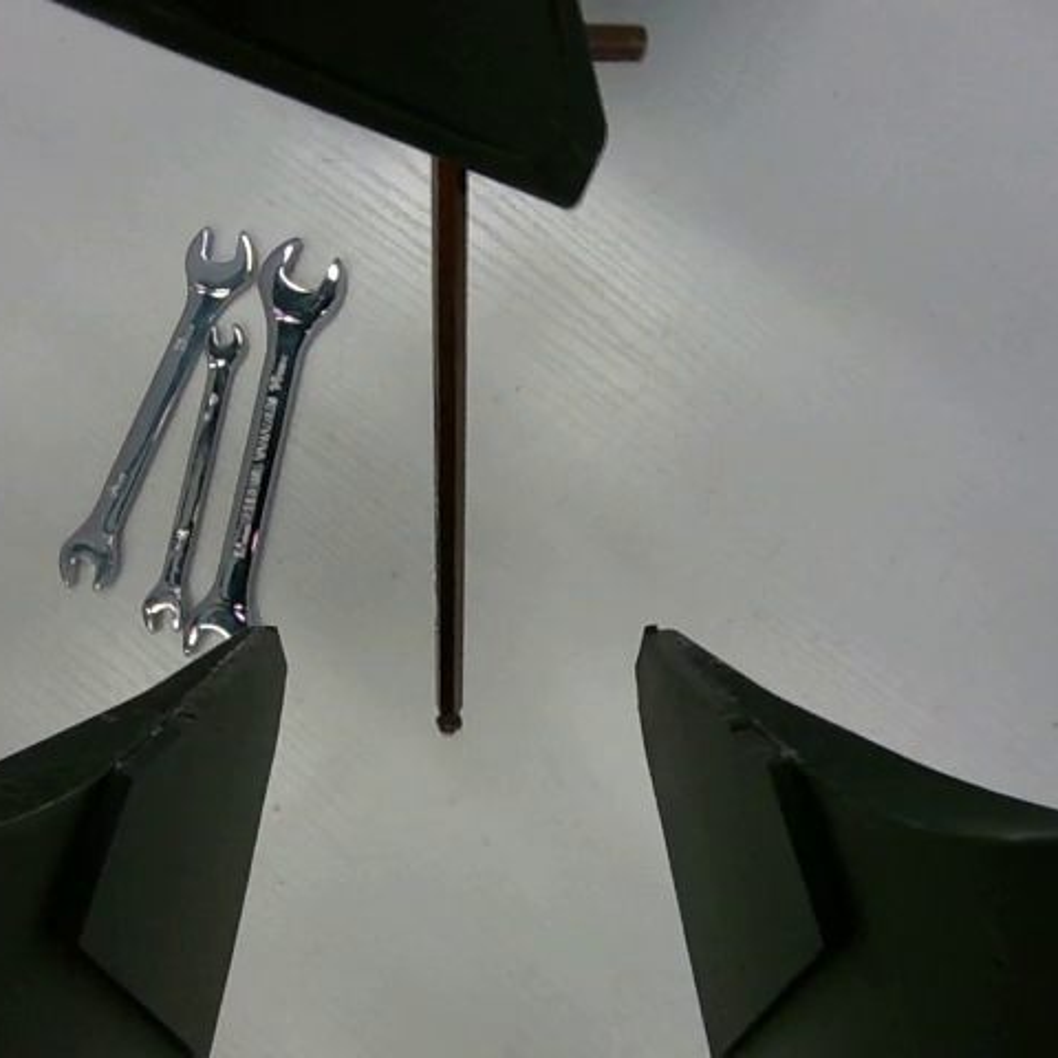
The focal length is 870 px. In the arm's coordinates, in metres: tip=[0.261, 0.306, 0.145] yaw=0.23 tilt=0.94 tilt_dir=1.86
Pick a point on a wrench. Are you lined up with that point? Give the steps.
Wrench: at (298, 309)
Where the gripper would land, going straight down: (502, 623)
Offset right in the picture ≈ -0.068 m
Offset up in the picture ≈ 0.107 m
Picture right, in the arm's axes = (cos(yaw), sin(yaw)) = (cos(0.23), sin(0.23)) = (0.974, 0.228)
Picture up, in the arm's axes = (-sin(yaw), cos(yaw)) = (-0.228, 0.974)
Move = offset right · picture right + offset up · picture up = -0.068 · (0.974, 0.228) + 0.107 · (-0.228, 0.974) = (-0.091, 0.089) m
Goal = tip + move = (0.261, 0.306) + (-0.091, 0.089) = (0.170, 0.395) m
Distance to move = √((-0.091)² + 0.089²) = 0.127 m
Lined up (within 0.02 m)? 0.127 ≥ 0.02, so no
